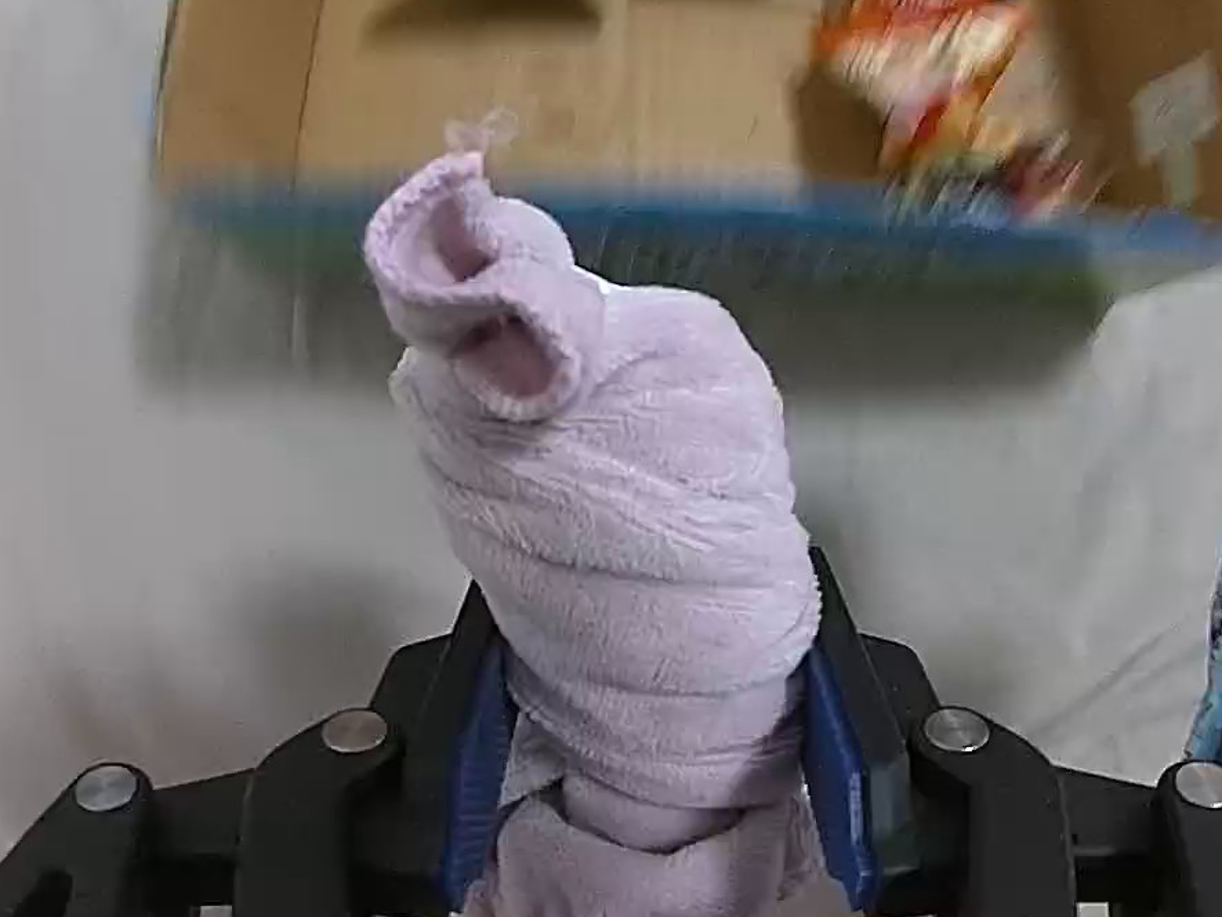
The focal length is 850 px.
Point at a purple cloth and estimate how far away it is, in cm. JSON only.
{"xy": [598, 434], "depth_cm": 8.6}
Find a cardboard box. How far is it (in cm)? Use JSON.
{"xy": [667, 116], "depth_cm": 28.9}
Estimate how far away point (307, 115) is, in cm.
27.0
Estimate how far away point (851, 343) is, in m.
0.287
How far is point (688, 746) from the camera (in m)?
0.087
